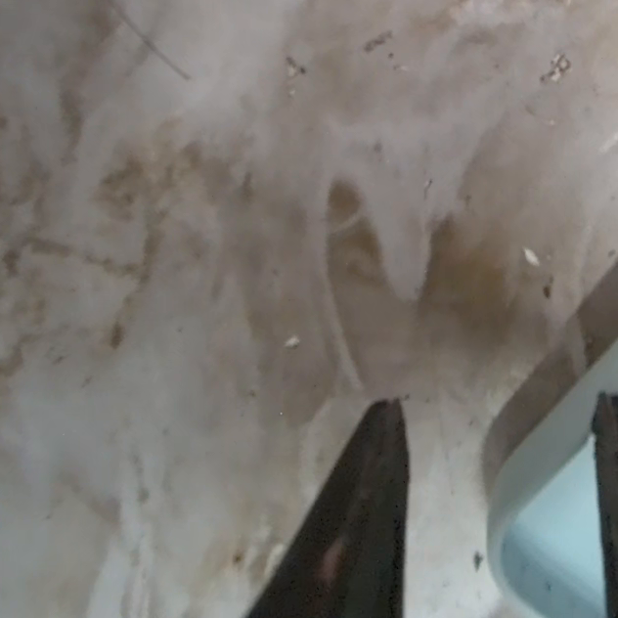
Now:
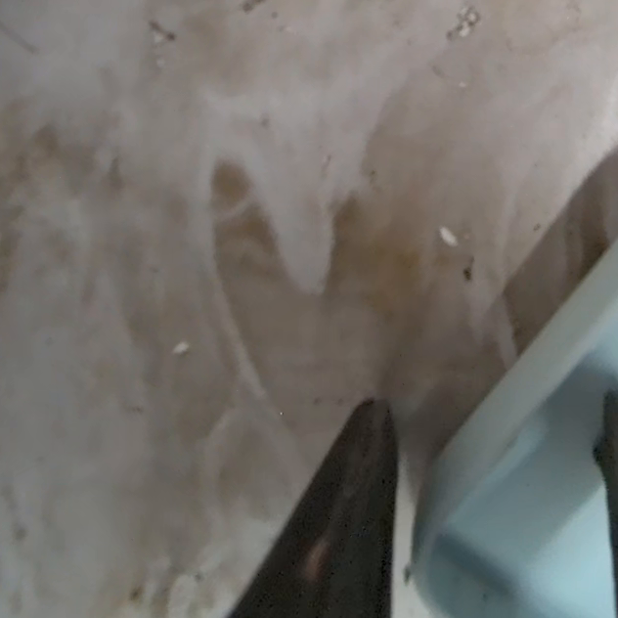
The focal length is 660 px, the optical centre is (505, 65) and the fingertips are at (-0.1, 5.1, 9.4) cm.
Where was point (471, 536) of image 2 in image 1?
[539, 529]
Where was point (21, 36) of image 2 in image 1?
[177, 65]
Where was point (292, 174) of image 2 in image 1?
[398, 194]
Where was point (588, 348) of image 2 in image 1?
out of view
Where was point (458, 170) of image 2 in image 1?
[543, 198]
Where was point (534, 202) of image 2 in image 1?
[610, 231]
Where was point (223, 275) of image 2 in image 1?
[333, 279]
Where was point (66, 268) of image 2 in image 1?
[199, 265]
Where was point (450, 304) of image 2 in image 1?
[530, 317]
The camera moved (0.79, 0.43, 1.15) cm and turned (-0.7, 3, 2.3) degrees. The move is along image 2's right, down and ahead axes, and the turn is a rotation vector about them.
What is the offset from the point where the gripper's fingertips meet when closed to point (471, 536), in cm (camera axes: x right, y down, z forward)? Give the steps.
Same point in image 1: (539, 529)
Lens distortion: small
Without the rotation = (539, 529) rotated by (0.7, -3, -2.3) degrees = (523, 515)
Shift in x = 523 - 471 = 52 px
Pixels from centre = 523 - 505 = 18 px
Depth = (focal length · move right - pixels from centre · move ahead) / shift = (660 · 0.79 - 18 · 1.15) / 52 = (521.4 - 20.7) / 52 = 500.7 / 52 = 9.6 cm
Right of the camera ≈ -0.5 cm
Down from the camera ≈ 6.4 cm
Offset = (right, down, depth) - fingertips = (-0.5, 6.4, 9.6) - (-0.1, 5.1, 9.4) = (-0.4, 1.3, 0.2) cm
If I closed now, would that point be between the fingertips? maybe
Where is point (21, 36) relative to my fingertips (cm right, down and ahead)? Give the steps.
Same point in image 1: (177, 65)
Lens distortion: small
Without the rotation = (177, 65) rotated by (0.7, -3, -2.3) degrees = (133, 71)
Shift in x = 133 - 21 = 112 px
Pixels from centre = 133 - 505 = -372 px
Depth = (focal length · move right - pixels from centre · move ahead) / shift = (660 · 0.79 - (-372) · 1.15) / 112 = (521.4 - (-427.8)) / 112 = 949.2 / 112 = 8.5 cm
Right of the camera = (x - centre x) · depth / focal length = (21 - 505) · 8.5 / 660 = -6.2 cm
Down from the camera = (y - centre y) · depth / focal length = (36 - 65) · 8.5 / 660 = -0.4 cm
Offset = (right, down, depth) - fingertips = (-6.2, -0.4, 8.5) - (-0.1, 5.1, 9.4) = (-6.1, -5.5, -0.9) cm
If I closed now, would that point be between the fingertips? no
